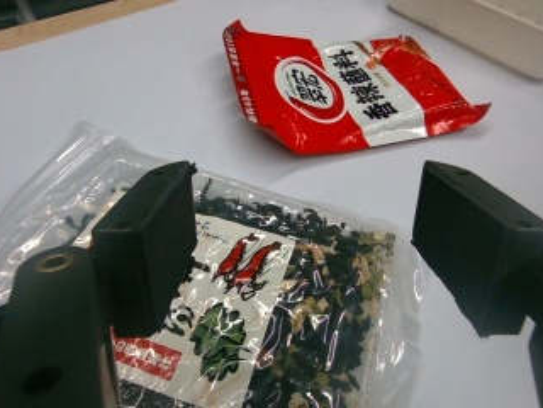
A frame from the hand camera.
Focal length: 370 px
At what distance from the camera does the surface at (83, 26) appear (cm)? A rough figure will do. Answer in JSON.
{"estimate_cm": 39}
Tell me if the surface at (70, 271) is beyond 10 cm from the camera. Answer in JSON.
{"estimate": false}
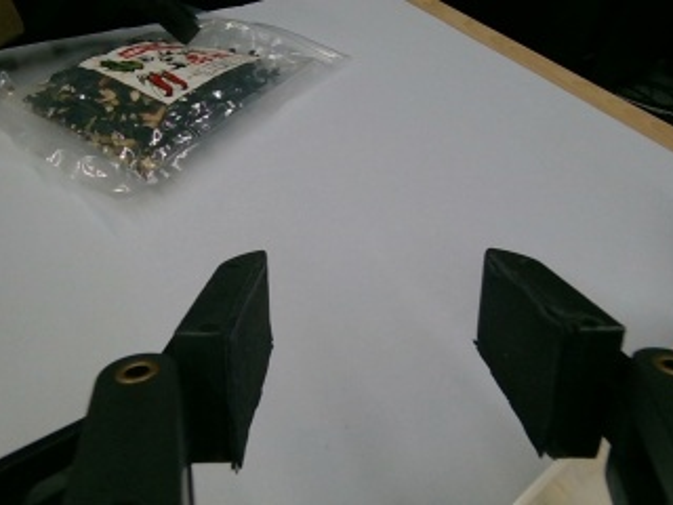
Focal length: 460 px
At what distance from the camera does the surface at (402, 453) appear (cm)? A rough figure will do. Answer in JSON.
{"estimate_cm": 21}
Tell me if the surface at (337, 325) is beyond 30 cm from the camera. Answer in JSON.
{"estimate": false}
